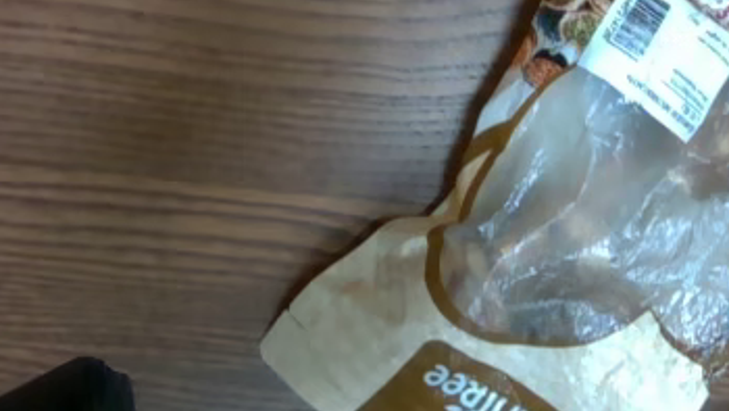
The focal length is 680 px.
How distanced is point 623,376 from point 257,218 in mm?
145

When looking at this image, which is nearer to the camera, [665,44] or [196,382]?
[665,44]

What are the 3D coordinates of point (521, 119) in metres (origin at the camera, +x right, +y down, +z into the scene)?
(0.052, -0.028, 0.218)

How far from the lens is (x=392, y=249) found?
0.25 metres

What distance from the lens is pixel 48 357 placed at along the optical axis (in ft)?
0.91

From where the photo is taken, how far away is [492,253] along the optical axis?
0.22 meters

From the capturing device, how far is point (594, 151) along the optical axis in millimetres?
210

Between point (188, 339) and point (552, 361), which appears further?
point (188, 339)

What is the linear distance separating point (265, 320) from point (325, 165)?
0.07 meters

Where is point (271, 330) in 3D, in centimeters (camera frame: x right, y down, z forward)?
(-3.5, 4.8, 27.1)

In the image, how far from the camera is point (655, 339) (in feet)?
0.71

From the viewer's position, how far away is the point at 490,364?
224mm

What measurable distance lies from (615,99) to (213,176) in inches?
5.91

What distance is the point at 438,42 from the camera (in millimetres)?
255

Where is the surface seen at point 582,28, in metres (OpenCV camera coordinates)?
(0.071, -0.058, 0.212)

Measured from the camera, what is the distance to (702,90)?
0.668 ft

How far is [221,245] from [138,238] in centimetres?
3.1

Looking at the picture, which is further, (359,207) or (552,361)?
(359,207)

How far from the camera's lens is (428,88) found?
258 millimetres

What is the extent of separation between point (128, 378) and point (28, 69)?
12.1 centimetres

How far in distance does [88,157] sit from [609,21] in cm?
19.4
